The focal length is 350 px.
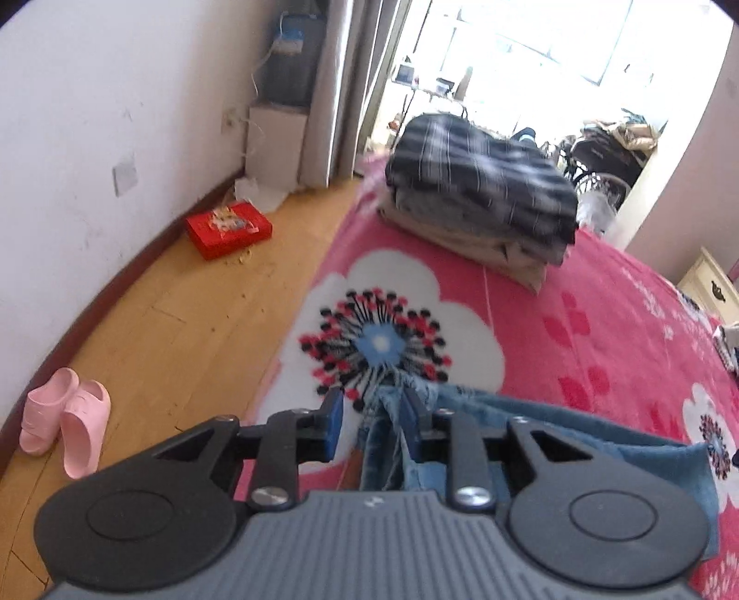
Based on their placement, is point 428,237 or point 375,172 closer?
point 428,237

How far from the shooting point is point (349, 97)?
3.916ft

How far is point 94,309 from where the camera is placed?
0.696 metres

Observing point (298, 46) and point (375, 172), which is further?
point (298, 46)

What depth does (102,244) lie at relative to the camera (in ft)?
2.198

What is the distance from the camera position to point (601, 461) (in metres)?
0.063

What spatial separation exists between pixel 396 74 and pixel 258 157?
0.933 m

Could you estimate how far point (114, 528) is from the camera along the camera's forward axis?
0.041 metres

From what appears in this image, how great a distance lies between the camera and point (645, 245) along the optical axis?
1.359m

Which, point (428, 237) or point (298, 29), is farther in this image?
point (298, 29)

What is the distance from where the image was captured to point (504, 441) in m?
0.090

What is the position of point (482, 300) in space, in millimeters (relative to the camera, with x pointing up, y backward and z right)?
(19, -365, 121)

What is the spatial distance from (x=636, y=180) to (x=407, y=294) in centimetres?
192.2

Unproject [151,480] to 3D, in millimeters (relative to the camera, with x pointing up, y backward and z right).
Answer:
(-35, -57, -47)

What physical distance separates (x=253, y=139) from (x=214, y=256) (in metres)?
0.547

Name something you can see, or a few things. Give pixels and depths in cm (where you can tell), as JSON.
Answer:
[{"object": "pink blanket", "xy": [624, 314], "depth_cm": 45.1}, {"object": "jeans", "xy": [668, 460]}]

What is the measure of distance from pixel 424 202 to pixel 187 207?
95.9 cm

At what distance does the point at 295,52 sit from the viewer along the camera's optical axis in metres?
0.936
